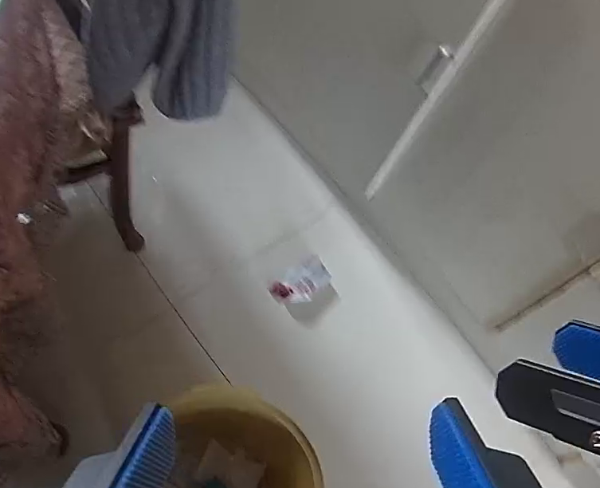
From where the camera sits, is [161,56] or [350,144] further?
[350,144]

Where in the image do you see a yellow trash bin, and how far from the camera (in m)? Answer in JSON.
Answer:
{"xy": [296, 475], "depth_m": 0.667}

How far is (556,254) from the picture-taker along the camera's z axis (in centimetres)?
77.8

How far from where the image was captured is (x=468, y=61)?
0.735m

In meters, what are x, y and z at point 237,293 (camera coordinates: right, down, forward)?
(-0.129, 0.102, 1.006)

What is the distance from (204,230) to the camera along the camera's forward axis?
3.477 feet

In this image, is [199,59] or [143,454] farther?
[199,59]

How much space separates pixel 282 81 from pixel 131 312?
636 mm

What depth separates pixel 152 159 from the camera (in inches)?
44.15

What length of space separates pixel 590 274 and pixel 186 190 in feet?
2.811

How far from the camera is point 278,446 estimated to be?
702mm

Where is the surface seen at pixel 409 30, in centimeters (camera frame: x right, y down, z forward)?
(19.0, -37.7, 78.9)

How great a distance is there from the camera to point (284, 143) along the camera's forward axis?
1236 millimetres

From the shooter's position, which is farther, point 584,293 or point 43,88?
point 584,293

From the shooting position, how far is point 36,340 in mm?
369

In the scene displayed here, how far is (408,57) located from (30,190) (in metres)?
0.687

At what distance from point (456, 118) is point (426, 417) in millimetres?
611

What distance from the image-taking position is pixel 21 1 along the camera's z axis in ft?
1.010
